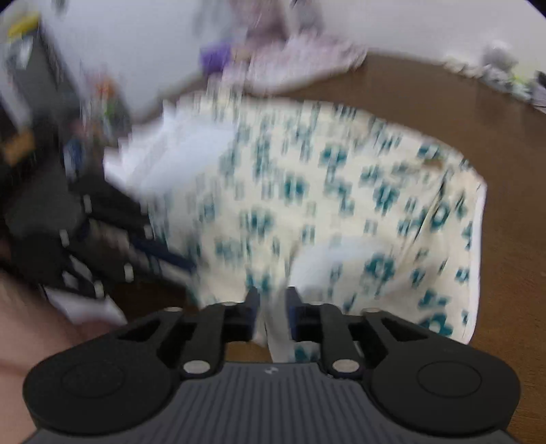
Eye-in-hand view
Depth to the surface at (215,213), please. 27 centimetres
Which sits further from the lens, the surface at (168,360) or the surface at (417,283)? the surface at (417,283)
What is the distance between the surface at (215,213) and the surface at (168,360), measured point to point? 22 centimetres
